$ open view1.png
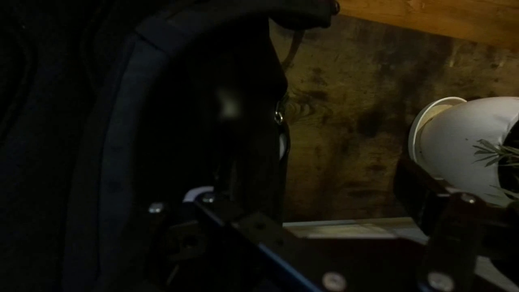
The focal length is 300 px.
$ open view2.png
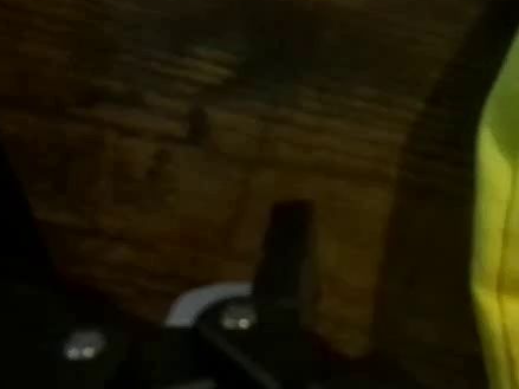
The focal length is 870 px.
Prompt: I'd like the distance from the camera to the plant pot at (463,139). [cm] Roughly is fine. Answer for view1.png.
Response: I'd estimate 45 cm.

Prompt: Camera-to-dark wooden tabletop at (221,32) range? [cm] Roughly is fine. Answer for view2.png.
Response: 19 cm or so.

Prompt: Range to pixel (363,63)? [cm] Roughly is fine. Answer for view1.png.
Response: It's roughly 50 cm from the lens.

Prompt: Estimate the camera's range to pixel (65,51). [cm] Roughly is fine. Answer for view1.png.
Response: Depth: 31 cm.

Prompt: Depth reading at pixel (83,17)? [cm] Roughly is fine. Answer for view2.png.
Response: Estimated at 19 cm.

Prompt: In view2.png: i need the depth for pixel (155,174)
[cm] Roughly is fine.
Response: About 19 cm.

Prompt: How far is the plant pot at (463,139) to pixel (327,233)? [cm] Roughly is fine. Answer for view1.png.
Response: 26 cm or so.

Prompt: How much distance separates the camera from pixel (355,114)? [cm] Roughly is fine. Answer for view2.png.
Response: Maybe 19 cm.

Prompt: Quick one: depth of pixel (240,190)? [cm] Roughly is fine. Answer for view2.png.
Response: It's about 19 cm away.

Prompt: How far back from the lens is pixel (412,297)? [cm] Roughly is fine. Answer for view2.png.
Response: It's roughly 20 cm from the lens.

